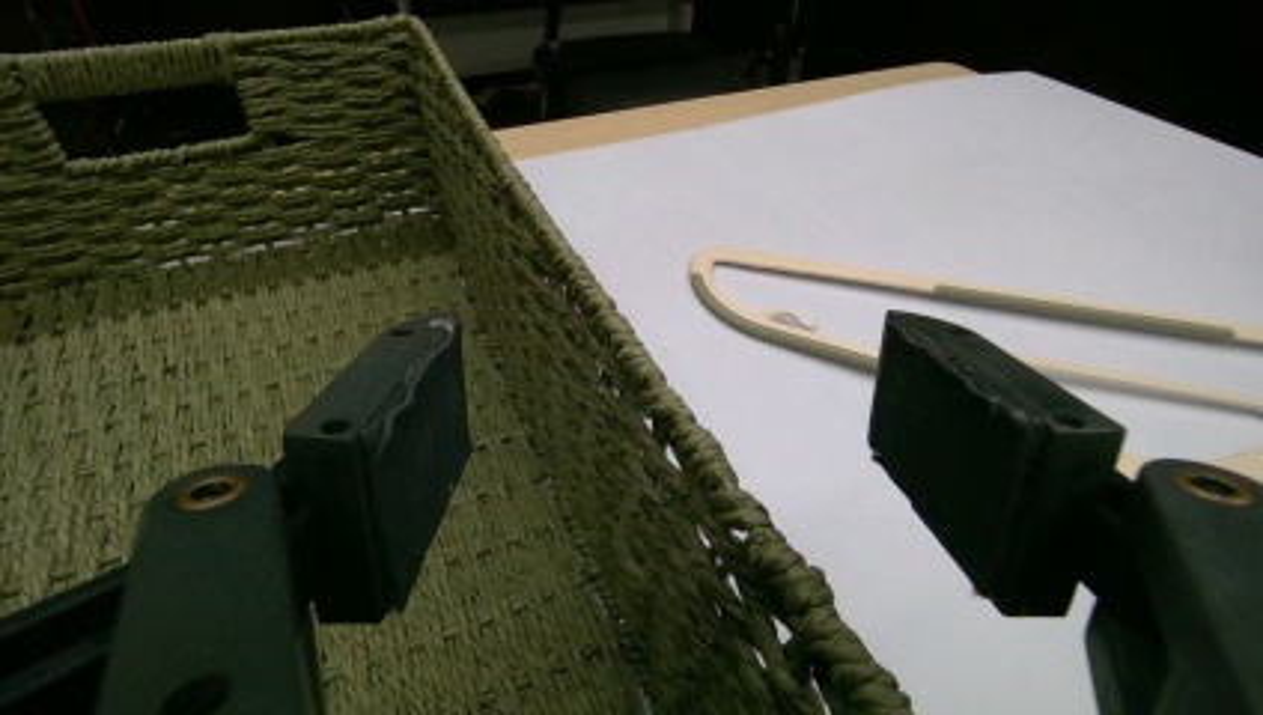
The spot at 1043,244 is 0 mm above the table.
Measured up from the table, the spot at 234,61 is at 101 mm.
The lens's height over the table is 212 mm.
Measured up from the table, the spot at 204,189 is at 40 mm.
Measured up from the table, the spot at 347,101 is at 77 mm.
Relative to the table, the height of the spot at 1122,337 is 0 mm.
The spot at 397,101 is 75 mm above the table.
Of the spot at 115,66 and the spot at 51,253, the spot at 51,253 is lower.
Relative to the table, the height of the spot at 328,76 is 90 mm.
